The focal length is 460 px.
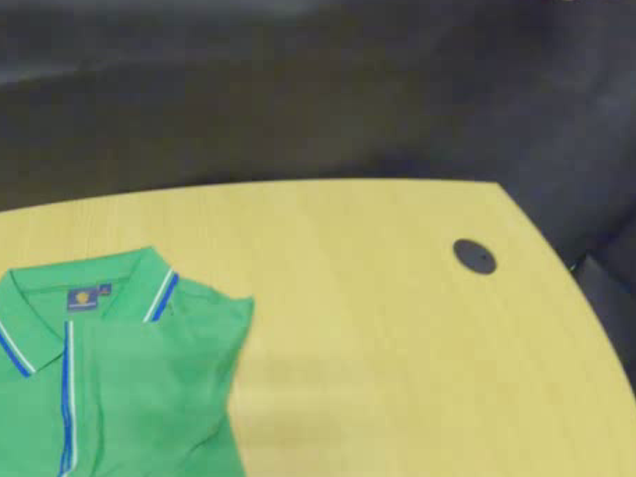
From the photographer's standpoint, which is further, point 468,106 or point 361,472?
point 468,106

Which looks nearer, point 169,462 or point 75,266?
point 169,462

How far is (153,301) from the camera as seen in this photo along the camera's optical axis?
346 millimetres

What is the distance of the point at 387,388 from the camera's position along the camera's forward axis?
0.330 m

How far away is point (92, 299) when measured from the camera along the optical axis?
338 millimetres

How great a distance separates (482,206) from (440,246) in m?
0.139

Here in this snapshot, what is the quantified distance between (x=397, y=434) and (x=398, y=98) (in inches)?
14.82

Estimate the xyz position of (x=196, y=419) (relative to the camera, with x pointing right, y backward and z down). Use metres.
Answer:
(-0.076, -0.266, 0.135)

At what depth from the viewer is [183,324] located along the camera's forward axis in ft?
1.084

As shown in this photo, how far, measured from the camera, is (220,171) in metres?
0.490

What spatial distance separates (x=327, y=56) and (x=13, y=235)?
388 mm

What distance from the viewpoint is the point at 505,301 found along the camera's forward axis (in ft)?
1.443

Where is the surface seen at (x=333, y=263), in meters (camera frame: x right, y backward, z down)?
(0.015, -0.430, 0.026)

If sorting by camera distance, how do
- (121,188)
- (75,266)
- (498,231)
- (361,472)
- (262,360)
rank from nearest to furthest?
(361,472)
(262,360)
(75,266)
(121,188)
(498,231)

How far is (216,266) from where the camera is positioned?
0.401 metres

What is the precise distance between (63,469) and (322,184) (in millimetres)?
435

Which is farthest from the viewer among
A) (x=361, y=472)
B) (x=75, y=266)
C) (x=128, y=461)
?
(x=75, y=266)

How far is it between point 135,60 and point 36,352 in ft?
0.997

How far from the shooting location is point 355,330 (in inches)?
14.54

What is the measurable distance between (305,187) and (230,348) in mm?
273

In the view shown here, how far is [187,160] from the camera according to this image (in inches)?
18.20

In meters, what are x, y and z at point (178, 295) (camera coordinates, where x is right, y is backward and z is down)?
(-0.116, -0.360, 0.054)

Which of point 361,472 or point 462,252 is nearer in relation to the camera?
point 361,472
